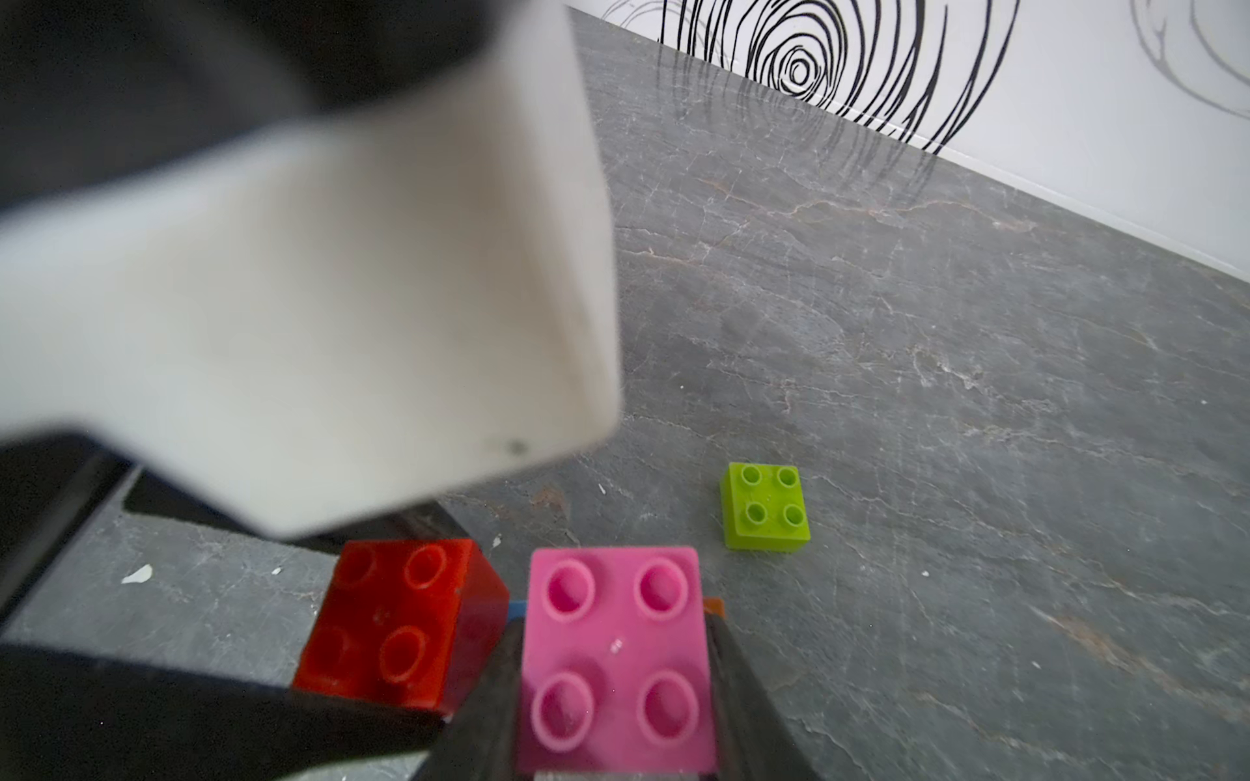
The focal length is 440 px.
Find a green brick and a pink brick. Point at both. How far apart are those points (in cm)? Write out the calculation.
Green brick: pixel (762, 506), depth ~ 18.6 cm
Pink brick: pixel (614, 660), depth ~ 7.3 cm
Difference across the image ~ 6.4 cm
Depth difference = 18.6 - 7.3 = 11.3 cm
Distance = sqrt(difference across the image**2 + depth difference**2) = sqrt(6.4**2 + 11.3**2) = 13.0 cm
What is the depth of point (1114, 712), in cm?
17.2
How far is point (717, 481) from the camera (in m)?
0.217
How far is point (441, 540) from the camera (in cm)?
10.8
